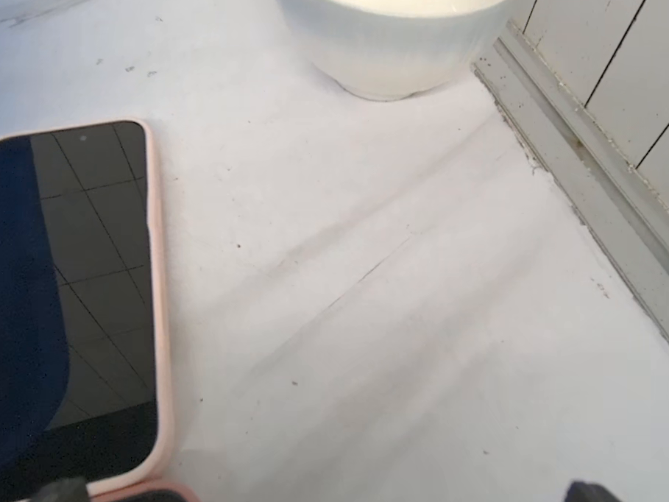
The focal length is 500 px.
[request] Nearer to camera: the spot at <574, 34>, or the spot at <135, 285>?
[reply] the spot at <135, 285>
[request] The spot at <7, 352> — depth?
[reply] 16.5 cm
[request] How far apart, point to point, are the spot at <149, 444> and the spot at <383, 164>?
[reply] 14.9 cm
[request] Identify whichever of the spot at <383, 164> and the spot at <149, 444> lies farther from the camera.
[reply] the spot at <383, 164>
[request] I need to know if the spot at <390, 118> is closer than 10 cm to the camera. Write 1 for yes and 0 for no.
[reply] 0
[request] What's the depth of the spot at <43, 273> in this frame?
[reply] 18.2 cm
